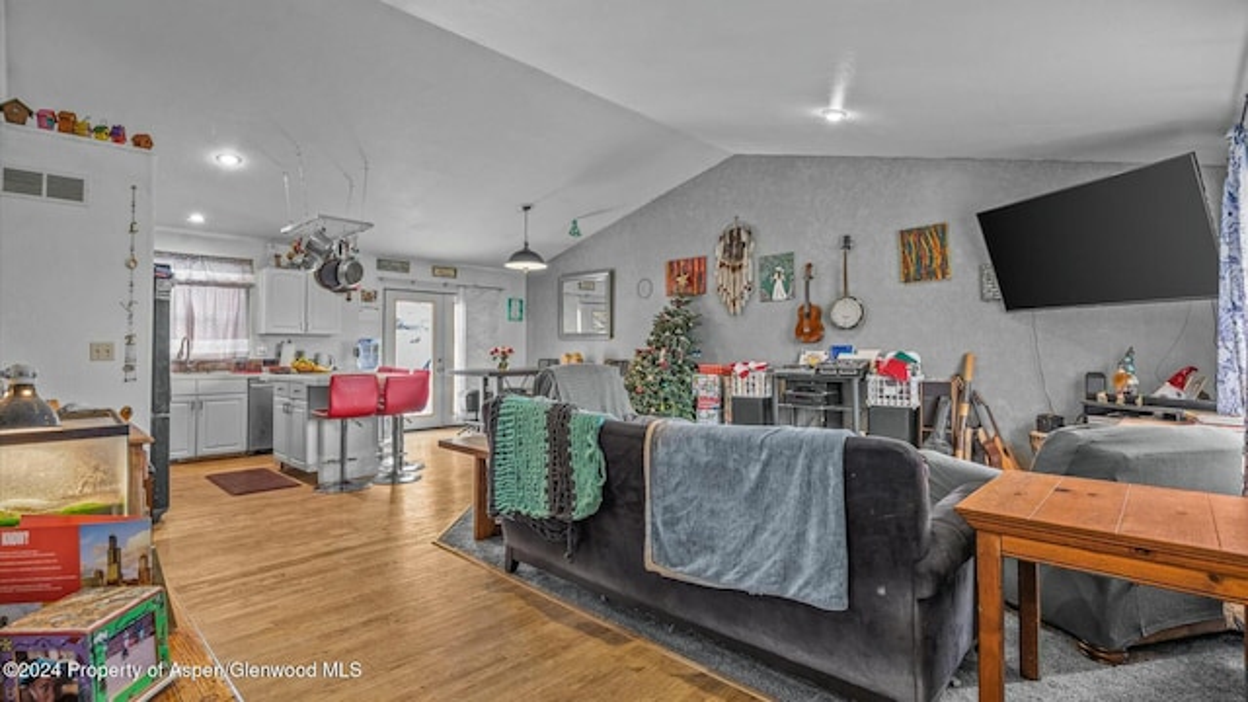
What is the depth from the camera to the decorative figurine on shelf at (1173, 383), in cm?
394.7
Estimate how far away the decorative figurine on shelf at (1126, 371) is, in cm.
410.9
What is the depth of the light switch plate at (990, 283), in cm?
498.4
